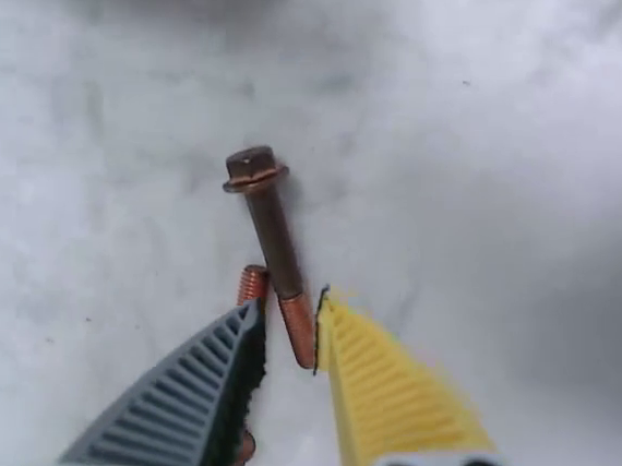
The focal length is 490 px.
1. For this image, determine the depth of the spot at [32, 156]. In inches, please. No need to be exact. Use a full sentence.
The camera sees the spot at [32, 156] at a depth of 6 in.
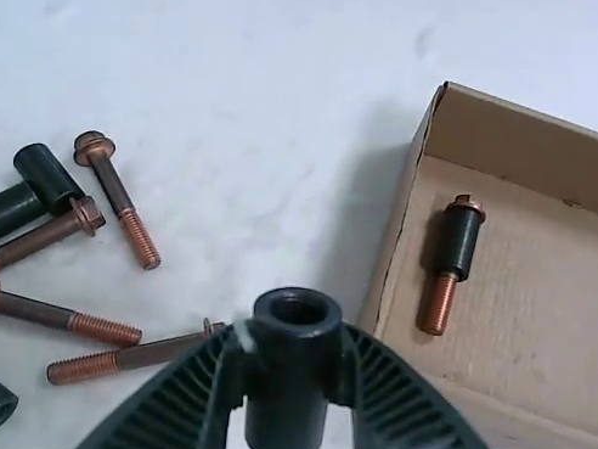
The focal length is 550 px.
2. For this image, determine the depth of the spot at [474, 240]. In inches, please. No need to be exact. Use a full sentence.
The camera sees the spot at [474, 240] at a depth of 10 in.
